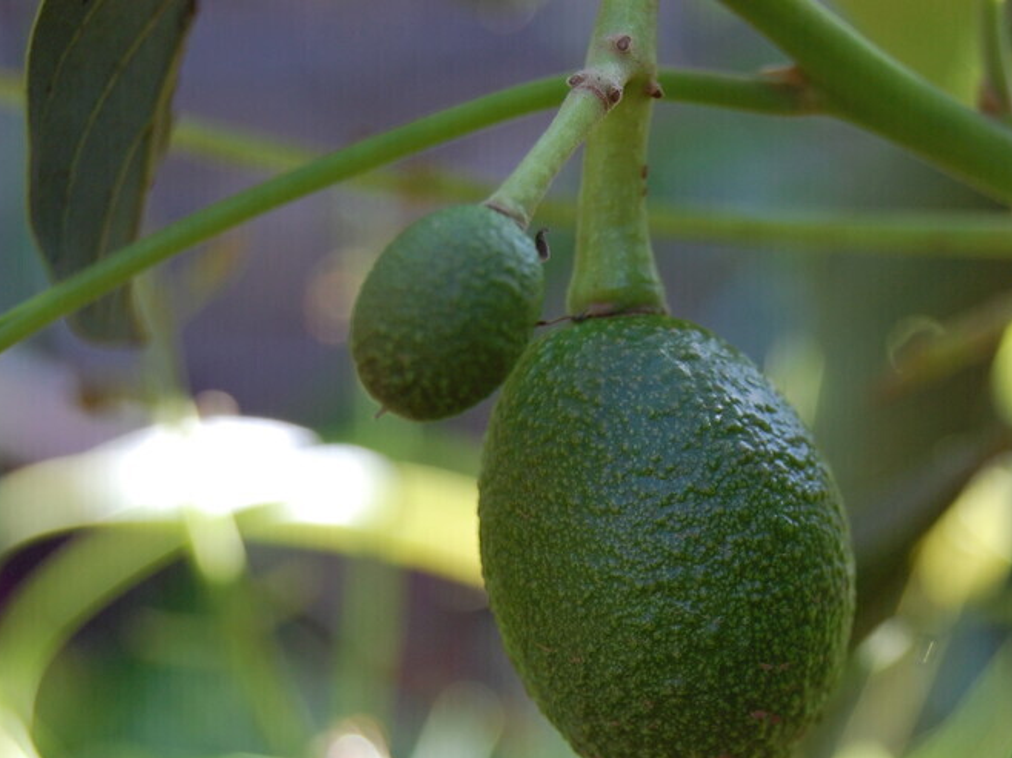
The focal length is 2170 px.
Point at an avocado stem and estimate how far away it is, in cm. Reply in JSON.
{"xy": [548, 156], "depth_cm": 25.3}
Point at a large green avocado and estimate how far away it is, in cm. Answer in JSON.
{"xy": [663, 552], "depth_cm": 27.7}
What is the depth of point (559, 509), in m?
0.280
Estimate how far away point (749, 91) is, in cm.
30.0
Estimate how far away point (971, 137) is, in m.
0.313
